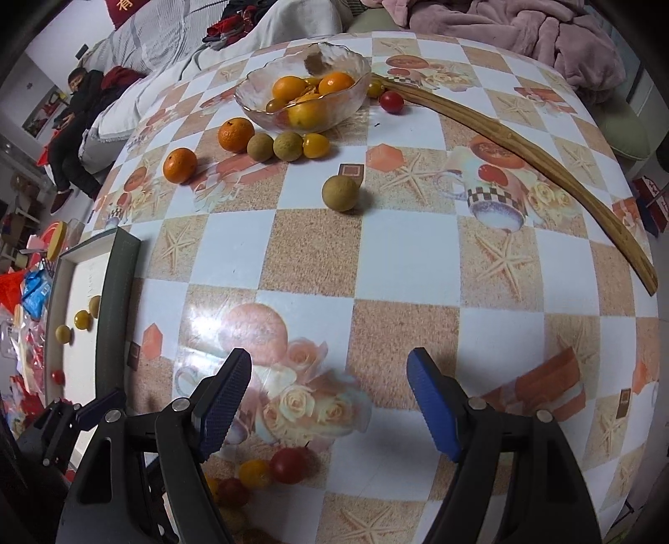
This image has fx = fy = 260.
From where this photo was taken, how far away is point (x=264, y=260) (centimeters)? 17.7
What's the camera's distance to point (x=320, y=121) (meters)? 0.176
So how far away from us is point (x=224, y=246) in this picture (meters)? 0.188
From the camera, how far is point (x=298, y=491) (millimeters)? 128
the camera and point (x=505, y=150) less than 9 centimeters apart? nope
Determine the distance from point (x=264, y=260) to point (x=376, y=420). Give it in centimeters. 12.9
